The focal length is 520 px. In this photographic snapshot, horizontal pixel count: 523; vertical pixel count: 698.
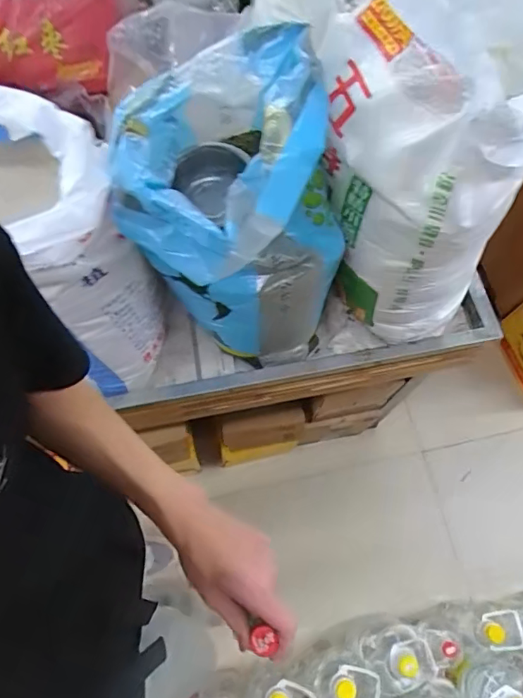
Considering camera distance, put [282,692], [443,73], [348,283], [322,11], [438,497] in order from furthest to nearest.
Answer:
1. [438,497]
2. [282,692]
3. [348,283]
4. [322,11]
5. [443,73]

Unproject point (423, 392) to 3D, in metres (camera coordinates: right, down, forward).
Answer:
(0.554, 0.148, 1.766)

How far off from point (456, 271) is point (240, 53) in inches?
17.52

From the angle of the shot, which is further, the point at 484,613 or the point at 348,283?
the point at 484,613

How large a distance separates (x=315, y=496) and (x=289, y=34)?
4.622 ft

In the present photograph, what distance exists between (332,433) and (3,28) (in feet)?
4.122

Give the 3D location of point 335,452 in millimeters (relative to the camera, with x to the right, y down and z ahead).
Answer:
(254, 352, 1769)

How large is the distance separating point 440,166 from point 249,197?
23.8 centimetres

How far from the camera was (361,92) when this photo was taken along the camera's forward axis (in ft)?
2.126

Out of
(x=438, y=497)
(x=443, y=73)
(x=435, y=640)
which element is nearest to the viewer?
(x=443, y=73)

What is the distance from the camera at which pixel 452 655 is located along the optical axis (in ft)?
4.233

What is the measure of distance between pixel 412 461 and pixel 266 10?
1.397 meters

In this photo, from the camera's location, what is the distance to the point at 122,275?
0.725m

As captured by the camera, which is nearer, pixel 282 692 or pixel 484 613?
pixel 282 692

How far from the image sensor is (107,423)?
0.526 metres

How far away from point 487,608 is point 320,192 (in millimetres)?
1238

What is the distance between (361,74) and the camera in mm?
643

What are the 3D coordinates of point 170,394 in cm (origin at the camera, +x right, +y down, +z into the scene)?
(-16.3, 8.1, 92.2)

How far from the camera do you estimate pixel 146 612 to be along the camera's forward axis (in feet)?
2.378

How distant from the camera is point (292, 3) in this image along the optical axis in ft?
2.476

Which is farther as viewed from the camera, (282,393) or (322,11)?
(282,393)

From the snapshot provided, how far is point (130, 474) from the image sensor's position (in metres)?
0.518

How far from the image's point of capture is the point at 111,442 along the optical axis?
0.521m
